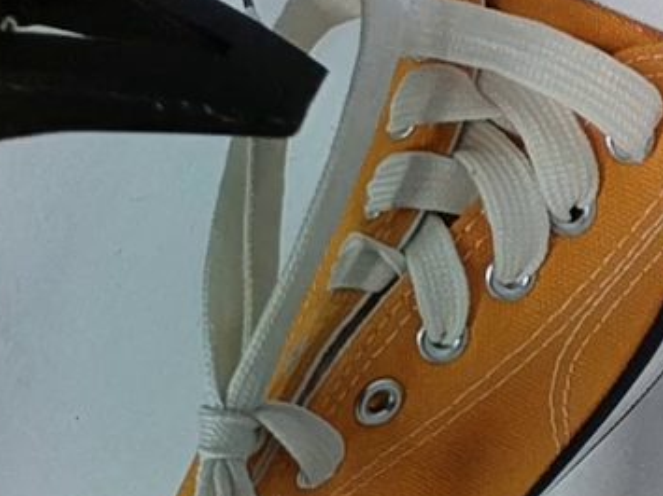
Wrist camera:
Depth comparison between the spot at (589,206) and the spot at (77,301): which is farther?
the spot at (77,301)
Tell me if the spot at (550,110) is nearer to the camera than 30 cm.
yes
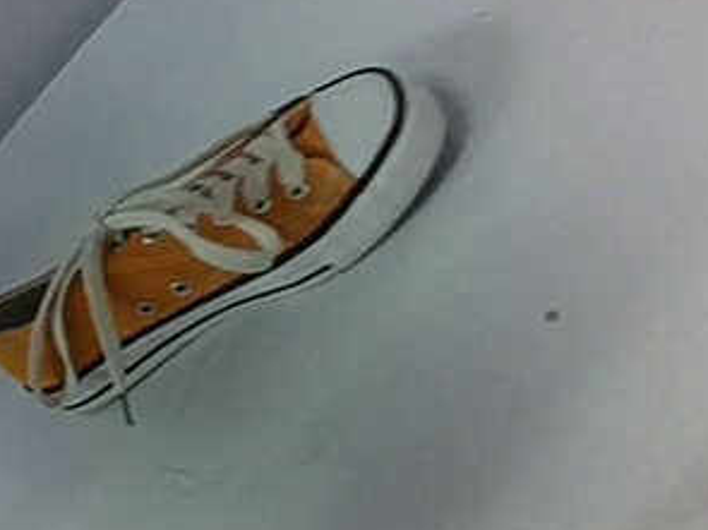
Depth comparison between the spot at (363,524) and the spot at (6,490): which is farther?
the spot at (6,490)
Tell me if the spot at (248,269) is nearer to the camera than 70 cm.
yes
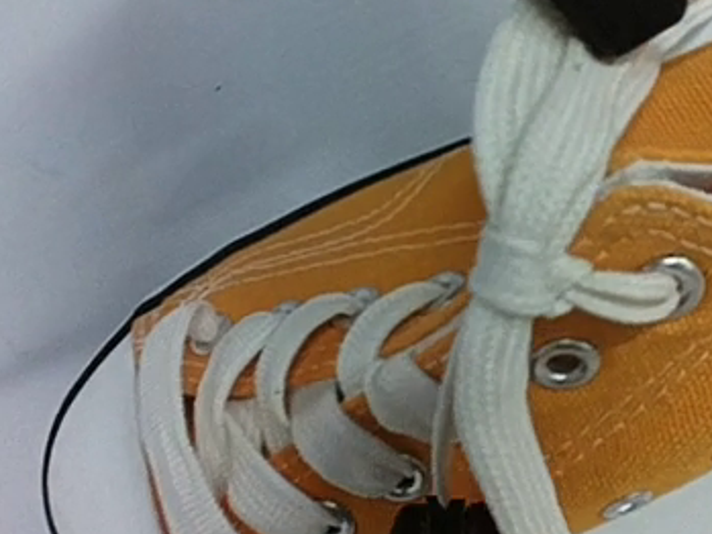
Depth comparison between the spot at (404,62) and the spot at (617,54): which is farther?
the spot at (404,62)
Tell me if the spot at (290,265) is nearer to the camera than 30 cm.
yes
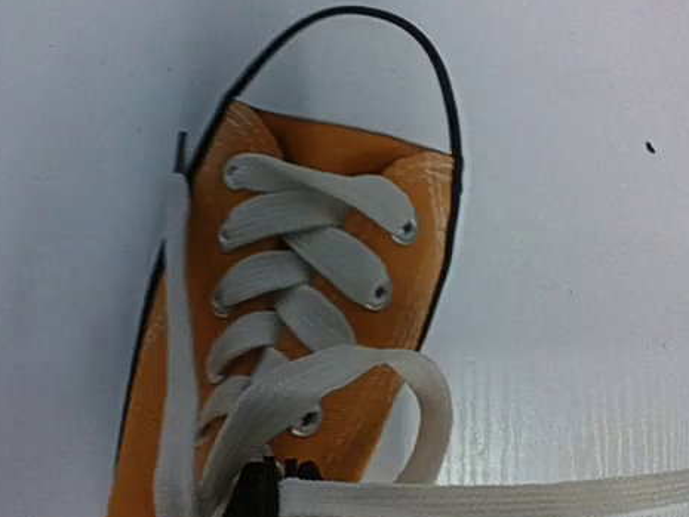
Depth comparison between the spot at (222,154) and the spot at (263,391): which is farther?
the spot at (222,154)
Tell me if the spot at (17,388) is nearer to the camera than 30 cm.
yes
